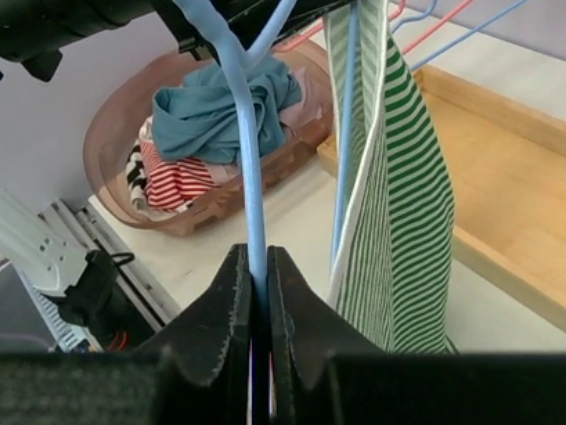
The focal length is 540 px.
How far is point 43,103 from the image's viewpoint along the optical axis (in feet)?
2.86

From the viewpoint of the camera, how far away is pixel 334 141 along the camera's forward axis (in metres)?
0.82

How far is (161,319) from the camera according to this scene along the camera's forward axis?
30.76 inches

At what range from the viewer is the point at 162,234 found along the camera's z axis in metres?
0.87

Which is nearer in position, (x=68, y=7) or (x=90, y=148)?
(x=68, y=7)

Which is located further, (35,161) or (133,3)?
(35,161)

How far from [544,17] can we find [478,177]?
0.991 ft

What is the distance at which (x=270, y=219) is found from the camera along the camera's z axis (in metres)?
0.83

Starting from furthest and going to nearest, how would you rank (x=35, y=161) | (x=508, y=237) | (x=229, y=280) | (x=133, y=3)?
(x=35, y=161) → (x=508, y=237) → (x=133, y=3) → (x=229, y=280)

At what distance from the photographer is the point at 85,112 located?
0.93 meters

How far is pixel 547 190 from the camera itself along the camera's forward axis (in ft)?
2.40

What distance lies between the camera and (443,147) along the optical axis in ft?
2.70

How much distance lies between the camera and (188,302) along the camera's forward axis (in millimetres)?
780

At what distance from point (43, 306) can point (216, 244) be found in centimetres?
29.1

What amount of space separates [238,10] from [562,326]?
54.7 centimetres

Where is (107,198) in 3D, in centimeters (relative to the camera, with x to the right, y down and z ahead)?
(-27.6, -2.2, 84.2)

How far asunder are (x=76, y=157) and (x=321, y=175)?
0.45 meters

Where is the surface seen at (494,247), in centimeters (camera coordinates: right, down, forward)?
(27.1, 4.4, 70.4)

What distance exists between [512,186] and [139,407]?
31.05 inches

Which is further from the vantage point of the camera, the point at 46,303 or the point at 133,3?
the point at 46,303

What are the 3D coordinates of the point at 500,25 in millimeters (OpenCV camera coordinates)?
(373, -322, 921)

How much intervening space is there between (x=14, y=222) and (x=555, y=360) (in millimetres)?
634

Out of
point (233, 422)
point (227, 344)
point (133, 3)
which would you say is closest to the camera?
point (233, 422)
